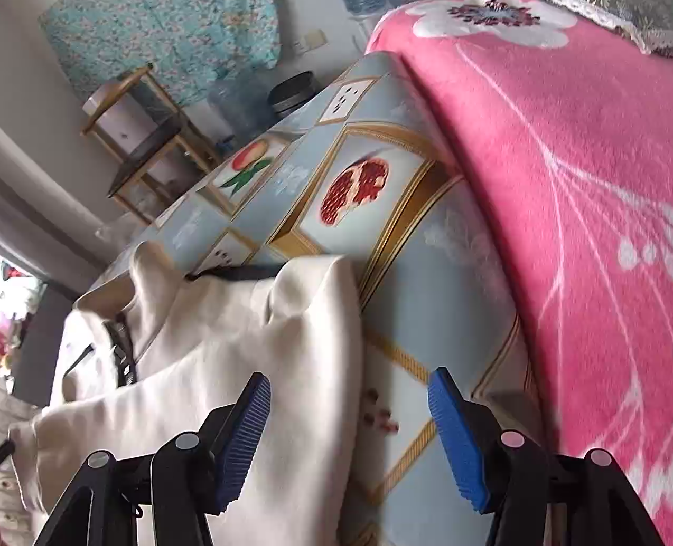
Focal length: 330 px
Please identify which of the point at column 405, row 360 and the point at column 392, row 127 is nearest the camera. point at column 405, row 360
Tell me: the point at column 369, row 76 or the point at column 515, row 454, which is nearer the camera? point at column 515, row 454
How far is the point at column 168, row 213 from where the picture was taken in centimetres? 41.5
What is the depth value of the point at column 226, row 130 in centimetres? 160.2
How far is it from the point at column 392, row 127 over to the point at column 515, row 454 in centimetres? 23.3
